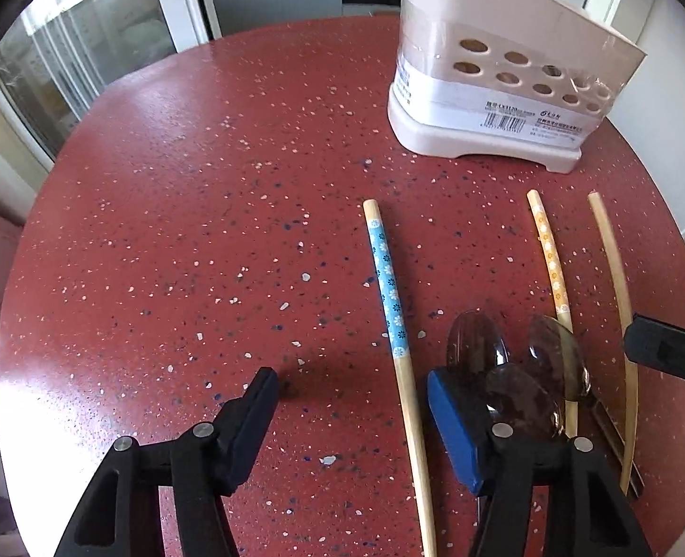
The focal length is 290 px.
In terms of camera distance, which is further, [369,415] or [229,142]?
[229,142]

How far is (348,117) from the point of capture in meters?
0.189

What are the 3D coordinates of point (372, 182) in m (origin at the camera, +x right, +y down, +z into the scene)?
(0.017, -0.055, 0.162)

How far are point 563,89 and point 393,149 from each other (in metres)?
0.118

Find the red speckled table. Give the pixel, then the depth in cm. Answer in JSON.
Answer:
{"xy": [184, 210], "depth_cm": 16.1}

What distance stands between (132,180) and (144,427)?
18.3cm

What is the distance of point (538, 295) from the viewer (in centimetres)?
13.1

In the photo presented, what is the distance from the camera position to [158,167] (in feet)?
0.597

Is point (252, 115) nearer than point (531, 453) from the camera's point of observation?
No

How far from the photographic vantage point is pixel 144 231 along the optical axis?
0.517 ft

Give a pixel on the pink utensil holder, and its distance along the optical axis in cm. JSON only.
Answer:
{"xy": [506, 87], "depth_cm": 11.5}

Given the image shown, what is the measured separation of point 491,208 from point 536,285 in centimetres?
5.3

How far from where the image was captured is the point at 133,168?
186mm

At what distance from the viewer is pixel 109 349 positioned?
0.418ft

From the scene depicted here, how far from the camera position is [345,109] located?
0.194m

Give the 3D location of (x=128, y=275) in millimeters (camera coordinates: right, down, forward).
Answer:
(-133, -4, 146)

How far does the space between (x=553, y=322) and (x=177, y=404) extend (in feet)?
0.638

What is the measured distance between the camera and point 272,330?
0.130m

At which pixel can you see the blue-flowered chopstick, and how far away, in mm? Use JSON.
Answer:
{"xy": [390, 305], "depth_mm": 127}

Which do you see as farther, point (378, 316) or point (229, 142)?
point (229, 142)
